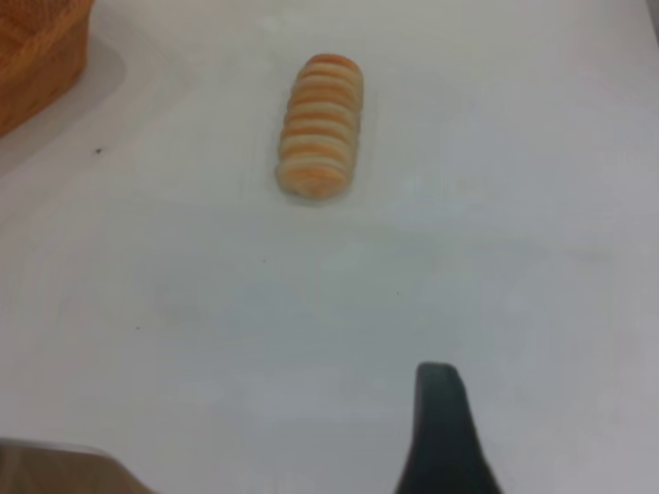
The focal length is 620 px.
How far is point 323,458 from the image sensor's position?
401mm

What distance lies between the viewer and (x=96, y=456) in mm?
395

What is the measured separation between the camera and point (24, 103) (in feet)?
1.657

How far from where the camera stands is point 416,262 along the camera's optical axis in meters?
0.478

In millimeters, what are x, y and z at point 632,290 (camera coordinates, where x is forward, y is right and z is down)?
(472, 231, 29)

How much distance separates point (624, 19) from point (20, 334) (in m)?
0.623

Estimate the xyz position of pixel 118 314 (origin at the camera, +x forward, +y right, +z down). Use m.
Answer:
(0.448, -0.146, 0.044)

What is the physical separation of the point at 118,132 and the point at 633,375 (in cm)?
44.2

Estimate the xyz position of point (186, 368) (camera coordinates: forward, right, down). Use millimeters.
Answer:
(428, -93, 80)

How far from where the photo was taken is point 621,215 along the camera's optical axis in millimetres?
508

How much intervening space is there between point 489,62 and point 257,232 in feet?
0.936

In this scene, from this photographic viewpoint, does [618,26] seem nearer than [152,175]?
No

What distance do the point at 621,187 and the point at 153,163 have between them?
15.23 inches

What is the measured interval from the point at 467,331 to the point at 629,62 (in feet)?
1.114

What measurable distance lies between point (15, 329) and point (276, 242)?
7.59 inches

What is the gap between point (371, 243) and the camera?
48.6cm

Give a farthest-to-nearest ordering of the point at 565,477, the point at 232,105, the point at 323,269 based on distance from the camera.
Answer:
the point at 232,105 > the point at 323,269 > the point at 565,477

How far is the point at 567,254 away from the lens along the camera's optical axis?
1.597ft

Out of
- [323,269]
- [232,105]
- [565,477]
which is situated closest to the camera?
[565,477]

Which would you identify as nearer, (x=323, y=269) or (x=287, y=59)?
(x=323, y=269)

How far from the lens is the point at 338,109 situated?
510mm

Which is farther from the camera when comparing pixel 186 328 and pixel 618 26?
pixel 618 26

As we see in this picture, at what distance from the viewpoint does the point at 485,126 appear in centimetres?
55.3
